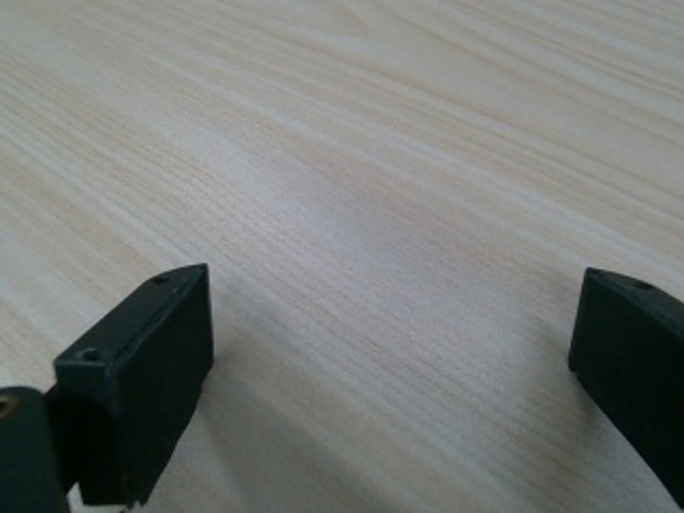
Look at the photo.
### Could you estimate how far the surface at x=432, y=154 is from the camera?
13.3 centimetres

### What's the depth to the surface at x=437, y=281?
11.4 centimetres

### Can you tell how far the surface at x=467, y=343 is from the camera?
10.6 centimetres

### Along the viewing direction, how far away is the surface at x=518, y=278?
11.4 centimetres

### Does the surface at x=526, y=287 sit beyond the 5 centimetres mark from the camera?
yes

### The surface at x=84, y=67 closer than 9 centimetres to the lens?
no

